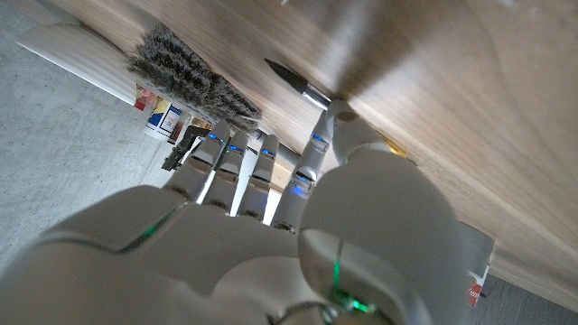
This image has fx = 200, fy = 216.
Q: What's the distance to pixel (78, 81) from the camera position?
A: It's 68.6 cm away.
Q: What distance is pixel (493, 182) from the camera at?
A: Approximately 13.8 cm.
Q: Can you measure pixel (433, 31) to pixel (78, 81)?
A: 100.5 cm or so.
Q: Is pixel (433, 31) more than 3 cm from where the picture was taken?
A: Yes
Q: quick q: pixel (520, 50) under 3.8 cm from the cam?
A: No
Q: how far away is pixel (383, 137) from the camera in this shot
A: About 15.5 cm.
